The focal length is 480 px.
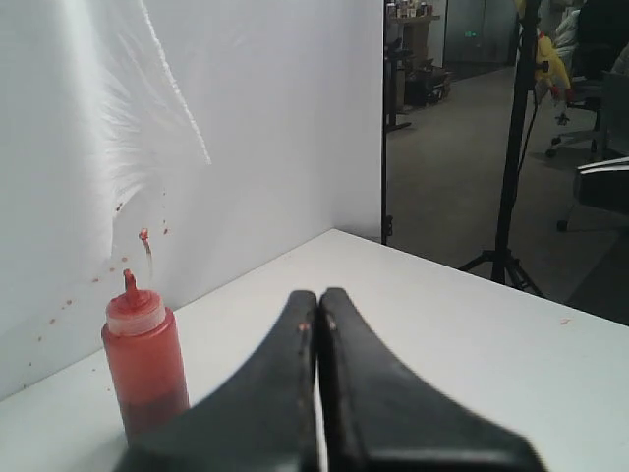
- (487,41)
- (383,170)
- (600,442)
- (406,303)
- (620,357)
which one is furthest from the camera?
(487,41)

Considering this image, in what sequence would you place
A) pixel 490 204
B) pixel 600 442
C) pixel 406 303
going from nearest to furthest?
1. pixel 600 442
2. pixel 406 303
3. pixel 490 204

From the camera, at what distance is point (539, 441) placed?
0.505 m

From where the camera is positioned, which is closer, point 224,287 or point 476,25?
point 224,287

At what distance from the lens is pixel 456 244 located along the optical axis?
8.554ft

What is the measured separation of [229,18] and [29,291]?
0.440 meters

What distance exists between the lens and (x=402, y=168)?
373.4 centimetres

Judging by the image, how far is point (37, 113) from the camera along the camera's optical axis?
514 mm

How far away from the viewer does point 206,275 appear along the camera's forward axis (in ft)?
2.607

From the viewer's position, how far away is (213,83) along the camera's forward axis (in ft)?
2.305

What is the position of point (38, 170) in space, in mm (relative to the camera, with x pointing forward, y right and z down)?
(530, -297, -47)

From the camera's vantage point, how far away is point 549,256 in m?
2.394

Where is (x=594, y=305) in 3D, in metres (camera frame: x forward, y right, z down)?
(1.989, 1.143, 0.371)

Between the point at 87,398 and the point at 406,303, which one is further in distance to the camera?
the point at 406,303

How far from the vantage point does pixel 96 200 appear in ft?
1.932

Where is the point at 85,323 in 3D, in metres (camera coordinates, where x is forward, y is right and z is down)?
(0.649, -0.303, 0.145)

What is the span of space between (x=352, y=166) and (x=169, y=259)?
0.414 m

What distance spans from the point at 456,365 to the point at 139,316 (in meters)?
0.389

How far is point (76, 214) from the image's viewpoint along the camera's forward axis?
1.872 feet

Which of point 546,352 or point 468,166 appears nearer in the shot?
point 546,352

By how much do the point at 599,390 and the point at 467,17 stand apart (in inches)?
187.75

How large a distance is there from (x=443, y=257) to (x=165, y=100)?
2.074 metres

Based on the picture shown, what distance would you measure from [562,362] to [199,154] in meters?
0.559
